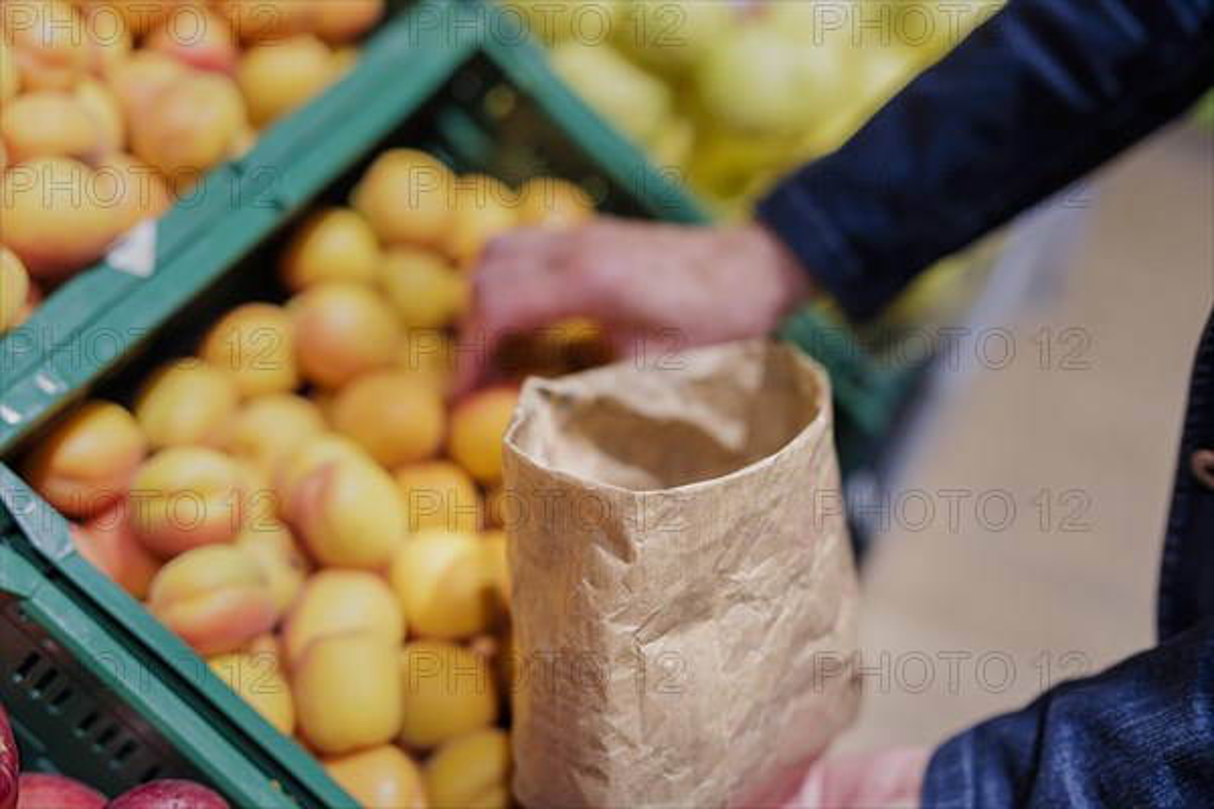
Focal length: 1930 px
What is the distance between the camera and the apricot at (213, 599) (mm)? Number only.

754

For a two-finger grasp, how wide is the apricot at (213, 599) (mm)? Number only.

48

